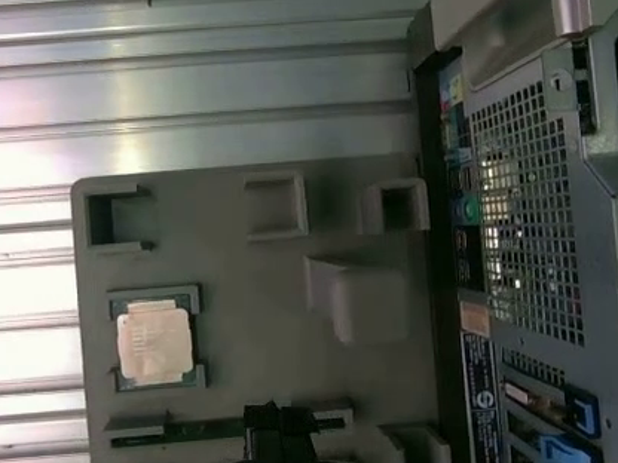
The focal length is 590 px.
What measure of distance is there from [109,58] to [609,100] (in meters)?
0.276

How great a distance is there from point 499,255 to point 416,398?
0.116 meters

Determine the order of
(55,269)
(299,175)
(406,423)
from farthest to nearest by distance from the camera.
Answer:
(406,423), (55,269), (299,175)

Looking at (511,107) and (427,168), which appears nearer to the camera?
(511,107)

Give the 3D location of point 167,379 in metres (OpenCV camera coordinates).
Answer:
(-0.084, 0.087, 0.342)

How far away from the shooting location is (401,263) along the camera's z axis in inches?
14.78

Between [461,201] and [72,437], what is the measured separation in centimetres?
27.6

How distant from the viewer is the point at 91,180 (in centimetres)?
35.0

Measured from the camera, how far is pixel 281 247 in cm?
36.5

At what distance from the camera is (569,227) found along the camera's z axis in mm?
247

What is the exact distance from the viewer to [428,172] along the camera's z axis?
368mm

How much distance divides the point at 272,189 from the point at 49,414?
197mm

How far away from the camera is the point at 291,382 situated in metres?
0.366

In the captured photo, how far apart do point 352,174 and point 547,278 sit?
5.54 inches

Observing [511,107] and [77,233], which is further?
[77,233]

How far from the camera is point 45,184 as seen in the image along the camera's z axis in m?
0.351

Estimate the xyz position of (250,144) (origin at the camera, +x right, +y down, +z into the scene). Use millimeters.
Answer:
(-37, -55, 368)

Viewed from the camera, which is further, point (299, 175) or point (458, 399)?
point (458, 399)

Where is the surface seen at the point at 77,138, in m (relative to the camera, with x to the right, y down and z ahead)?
(-0.145, -0.058, 0.353)

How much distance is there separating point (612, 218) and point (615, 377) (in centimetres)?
5.8

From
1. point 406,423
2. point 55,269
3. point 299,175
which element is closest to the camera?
point 299,175

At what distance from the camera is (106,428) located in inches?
13.23

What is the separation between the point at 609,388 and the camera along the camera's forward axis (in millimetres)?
231
